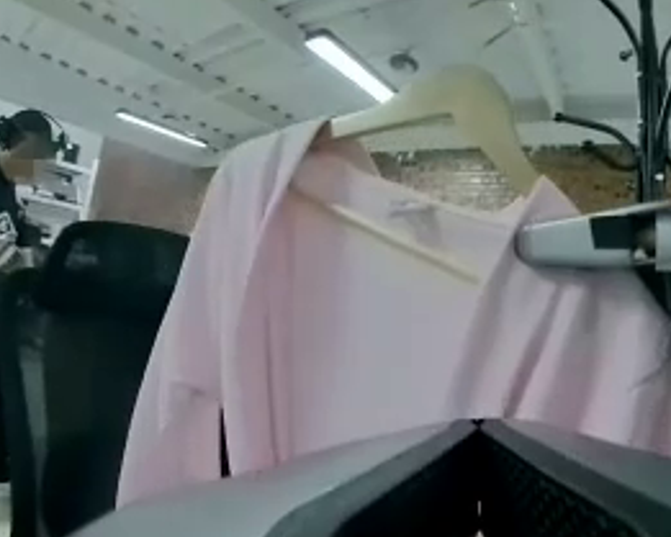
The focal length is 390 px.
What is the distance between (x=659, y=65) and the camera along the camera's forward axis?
44.4 cm

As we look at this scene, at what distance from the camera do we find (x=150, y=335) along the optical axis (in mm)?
767

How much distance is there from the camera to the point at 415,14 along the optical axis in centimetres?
233.6

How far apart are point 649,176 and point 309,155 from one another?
0.50 m

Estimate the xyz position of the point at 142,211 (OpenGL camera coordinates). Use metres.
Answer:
(-2.455, 0.670, -5.074)

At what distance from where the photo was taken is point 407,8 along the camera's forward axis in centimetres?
230.7

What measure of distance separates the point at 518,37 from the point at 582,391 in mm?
2857

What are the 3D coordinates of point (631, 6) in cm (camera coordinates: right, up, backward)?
(161.4, 159.1, -155.4)

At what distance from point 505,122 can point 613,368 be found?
19.0cm

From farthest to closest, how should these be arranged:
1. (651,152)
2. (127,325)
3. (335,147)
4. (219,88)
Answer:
1. (219,88)
2. (127,325)
3. (651,152)
4. (335,147)

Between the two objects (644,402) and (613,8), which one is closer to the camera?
(644,402)

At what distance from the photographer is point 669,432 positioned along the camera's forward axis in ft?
0.54

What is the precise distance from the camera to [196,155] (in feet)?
17.73

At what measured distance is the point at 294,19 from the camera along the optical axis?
271.0 cm

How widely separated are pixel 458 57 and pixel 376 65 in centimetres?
75.1

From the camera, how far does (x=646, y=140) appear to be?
0.45 meters

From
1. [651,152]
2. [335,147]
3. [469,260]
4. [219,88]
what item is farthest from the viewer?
[219,88]

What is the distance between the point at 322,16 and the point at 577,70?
198.0cm

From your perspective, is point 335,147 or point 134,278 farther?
point 134,278

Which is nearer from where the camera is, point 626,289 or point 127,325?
point 626,289

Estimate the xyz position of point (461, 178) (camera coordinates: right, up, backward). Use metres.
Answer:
(1.117, 0.833, -3.399)

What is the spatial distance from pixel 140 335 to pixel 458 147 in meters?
3.32

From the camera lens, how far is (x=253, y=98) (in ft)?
14.38
